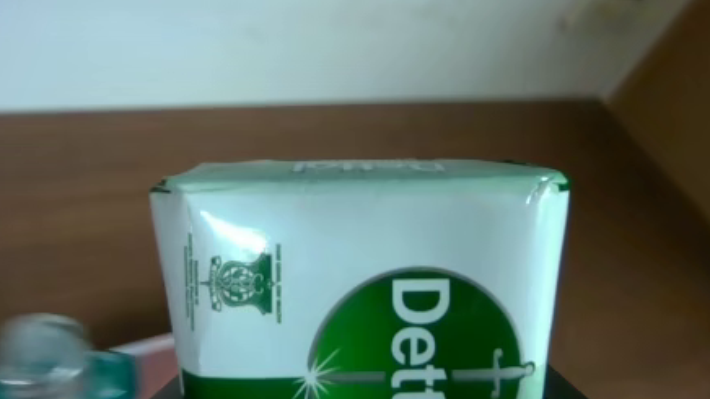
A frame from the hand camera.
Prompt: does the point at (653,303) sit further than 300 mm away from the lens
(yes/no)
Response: Yes

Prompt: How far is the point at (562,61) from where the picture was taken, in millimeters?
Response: 783

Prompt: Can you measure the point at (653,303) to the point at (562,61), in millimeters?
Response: 374

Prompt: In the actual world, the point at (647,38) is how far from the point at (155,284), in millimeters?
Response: 810

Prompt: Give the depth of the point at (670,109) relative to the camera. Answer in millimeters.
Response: 833

